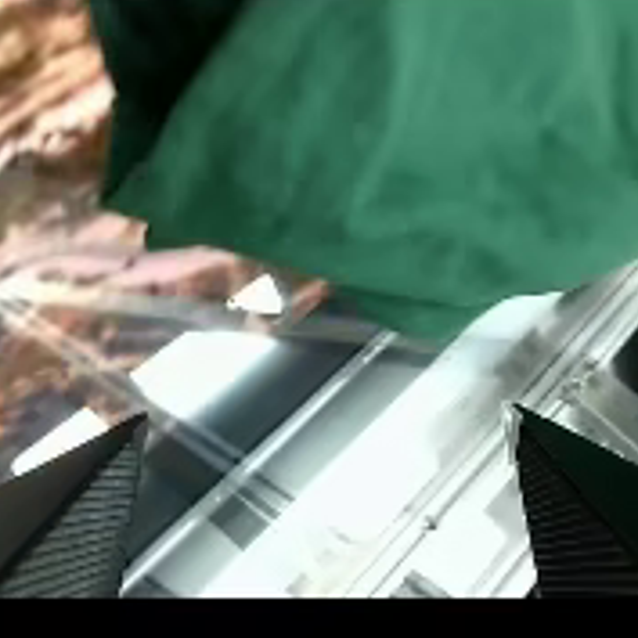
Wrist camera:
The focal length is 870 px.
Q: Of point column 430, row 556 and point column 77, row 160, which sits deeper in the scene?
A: The more distant is point column 430, row 556.
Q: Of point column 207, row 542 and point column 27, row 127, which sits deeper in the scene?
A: The more distant is point column 207, row 542.
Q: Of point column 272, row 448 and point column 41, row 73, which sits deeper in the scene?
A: The more distant is point column 272, row 448.
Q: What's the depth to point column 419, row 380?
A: Roughly 464 millimetres from the viewpoint.
